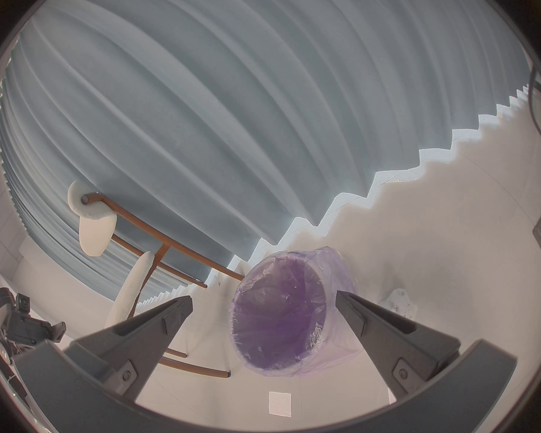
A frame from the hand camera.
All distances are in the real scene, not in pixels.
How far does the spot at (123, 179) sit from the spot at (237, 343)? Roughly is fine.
The distance is about 712 mm.
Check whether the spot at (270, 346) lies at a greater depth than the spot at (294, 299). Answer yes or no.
No.
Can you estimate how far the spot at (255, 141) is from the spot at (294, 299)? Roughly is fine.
Roughly 416 mm.
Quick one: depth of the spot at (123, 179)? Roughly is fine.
It's about 484 mm away.
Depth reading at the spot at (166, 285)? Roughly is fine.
Roughly 1014 mm from the viewpoint.
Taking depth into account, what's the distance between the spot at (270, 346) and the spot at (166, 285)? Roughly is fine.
They're about 1146 mm apart.
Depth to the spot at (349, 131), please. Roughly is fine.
That's 412 mm.
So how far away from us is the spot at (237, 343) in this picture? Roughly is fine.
It's 238 mm away.
